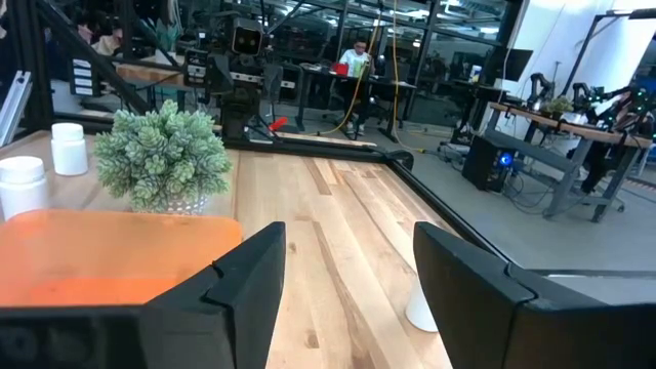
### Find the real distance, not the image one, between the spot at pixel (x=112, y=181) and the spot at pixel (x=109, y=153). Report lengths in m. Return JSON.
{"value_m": 0.03}

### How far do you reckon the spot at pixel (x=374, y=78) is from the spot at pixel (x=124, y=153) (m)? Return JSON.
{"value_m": 3.83}

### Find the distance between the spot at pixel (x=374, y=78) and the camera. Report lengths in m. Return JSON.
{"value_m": 3.90}

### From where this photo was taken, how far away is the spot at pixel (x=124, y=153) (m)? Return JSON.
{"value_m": 0.35}

